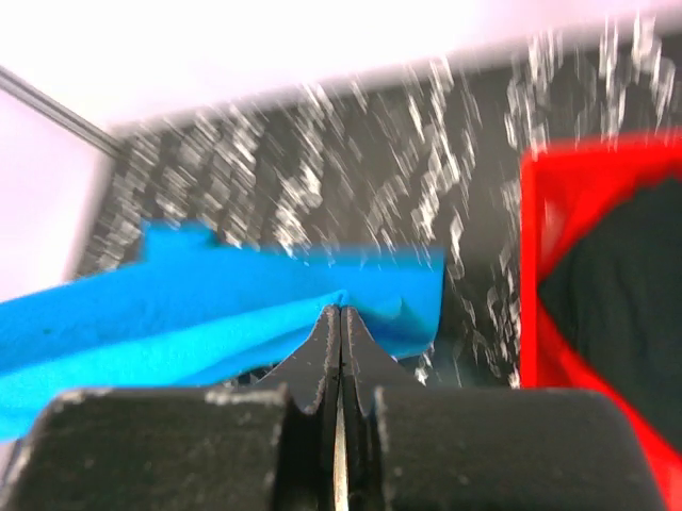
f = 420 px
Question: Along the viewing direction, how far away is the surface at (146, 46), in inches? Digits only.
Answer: 26.2

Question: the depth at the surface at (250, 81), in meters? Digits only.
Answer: 0.718

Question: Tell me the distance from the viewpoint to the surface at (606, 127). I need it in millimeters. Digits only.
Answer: 523

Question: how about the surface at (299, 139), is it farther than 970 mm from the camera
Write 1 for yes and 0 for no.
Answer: 0

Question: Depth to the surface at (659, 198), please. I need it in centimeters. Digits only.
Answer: 43.6

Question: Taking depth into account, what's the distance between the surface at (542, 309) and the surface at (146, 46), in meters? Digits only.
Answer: 0.698

